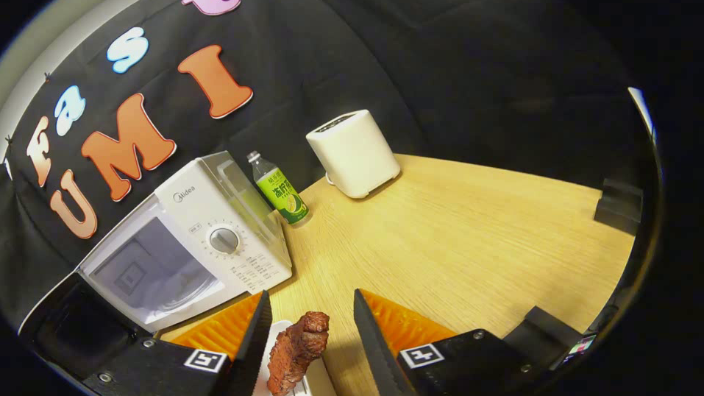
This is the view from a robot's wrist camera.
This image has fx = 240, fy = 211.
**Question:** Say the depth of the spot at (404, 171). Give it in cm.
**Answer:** 49.0 centimetres

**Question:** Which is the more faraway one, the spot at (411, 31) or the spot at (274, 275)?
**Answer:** The spot at (411, 31)

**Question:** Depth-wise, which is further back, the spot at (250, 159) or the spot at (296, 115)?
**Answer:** The spot at (296, 115)

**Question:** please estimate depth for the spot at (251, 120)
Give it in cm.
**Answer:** 65.5 centimetres

